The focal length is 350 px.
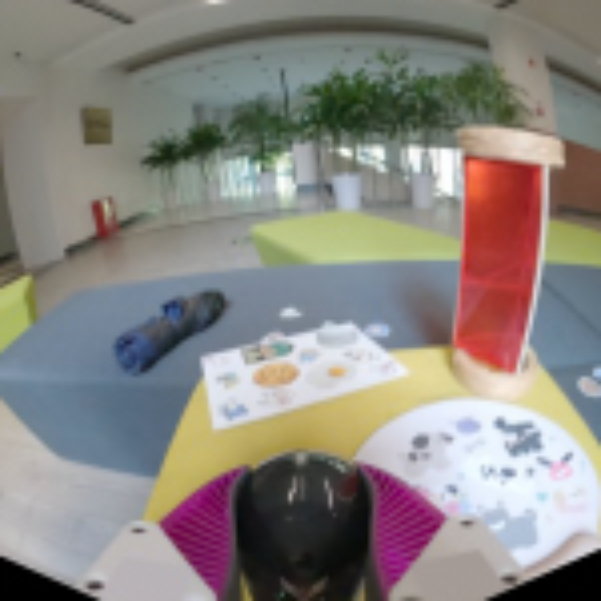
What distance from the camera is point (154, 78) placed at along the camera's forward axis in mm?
5356

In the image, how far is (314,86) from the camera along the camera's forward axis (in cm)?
342.8

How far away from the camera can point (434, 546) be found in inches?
2.90

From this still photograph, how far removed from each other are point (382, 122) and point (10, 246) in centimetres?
680.4

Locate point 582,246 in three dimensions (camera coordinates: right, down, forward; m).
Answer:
(1.067, -0.235, 0.982)

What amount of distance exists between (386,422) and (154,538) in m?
0.257

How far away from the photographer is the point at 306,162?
17.361 ft

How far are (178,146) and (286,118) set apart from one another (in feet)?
6.560

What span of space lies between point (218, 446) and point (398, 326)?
360mm

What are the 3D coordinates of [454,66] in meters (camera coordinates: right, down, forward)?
(2.845, -4.427, 4.884)

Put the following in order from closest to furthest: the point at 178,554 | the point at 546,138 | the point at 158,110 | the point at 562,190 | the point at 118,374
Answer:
the point at 178,554 < the point at 546,138 < the point at 118,374 < the point at 562,190 < the point at 158,110

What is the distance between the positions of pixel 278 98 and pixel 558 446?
6941mm

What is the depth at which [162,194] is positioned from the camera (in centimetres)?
620.3

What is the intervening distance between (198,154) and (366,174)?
305.1 centimetres

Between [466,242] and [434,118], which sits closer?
[466,242]

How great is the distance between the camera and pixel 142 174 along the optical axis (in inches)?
223.84

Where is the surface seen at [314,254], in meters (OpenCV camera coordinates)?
(0.039, -0.128, 0.961)

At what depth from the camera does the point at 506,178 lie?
0.820 ft

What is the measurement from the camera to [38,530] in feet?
1.701

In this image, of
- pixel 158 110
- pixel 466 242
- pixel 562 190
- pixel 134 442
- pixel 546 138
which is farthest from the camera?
pixel 158 110

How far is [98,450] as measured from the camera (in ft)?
2.176

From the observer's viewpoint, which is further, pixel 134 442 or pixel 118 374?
pixel 134 442
